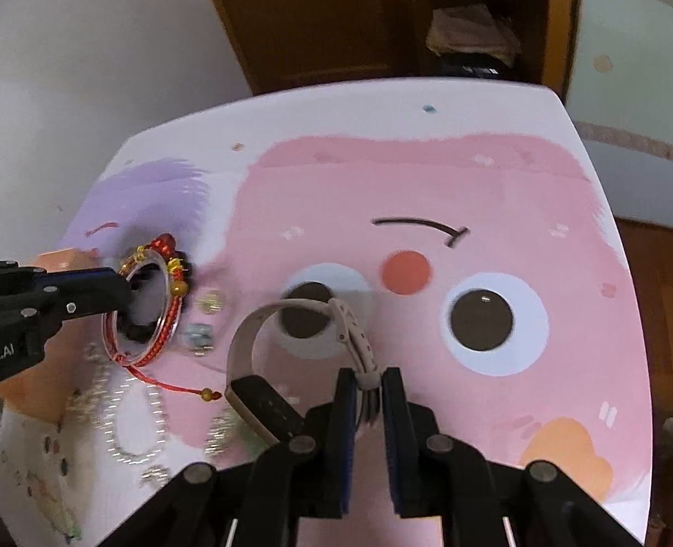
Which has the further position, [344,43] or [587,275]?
[344,43]

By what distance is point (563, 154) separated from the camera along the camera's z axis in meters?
0.244

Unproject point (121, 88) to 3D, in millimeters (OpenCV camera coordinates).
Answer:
(-734, -620, 841)

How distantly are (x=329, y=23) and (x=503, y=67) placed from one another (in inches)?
30.72

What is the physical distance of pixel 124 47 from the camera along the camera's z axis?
79.1 centimetres

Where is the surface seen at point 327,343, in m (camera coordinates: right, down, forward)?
(-0.006, 0.043, 0.207)

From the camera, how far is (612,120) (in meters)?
0.599

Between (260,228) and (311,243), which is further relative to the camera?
(260,228)

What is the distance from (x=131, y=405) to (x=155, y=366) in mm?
40

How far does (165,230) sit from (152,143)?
0.234 meters

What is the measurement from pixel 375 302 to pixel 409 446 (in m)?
0.138

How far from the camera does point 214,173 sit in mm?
338

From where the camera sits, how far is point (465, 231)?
22.5 cm

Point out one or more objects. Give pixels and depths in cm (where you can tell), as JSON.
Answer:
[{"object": "beige smartwatch", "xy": [255, 329]}, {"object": "gold coin", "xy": [208, 302], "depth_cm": 24.7}]

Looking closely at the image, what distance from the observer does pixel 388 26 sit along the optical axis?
112.5 centimetres

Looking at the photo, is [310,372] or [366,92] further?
[366,92]

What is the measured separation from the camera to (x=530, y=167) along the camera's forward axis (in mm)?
244

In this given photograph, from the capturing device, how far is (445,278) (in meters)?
0.210
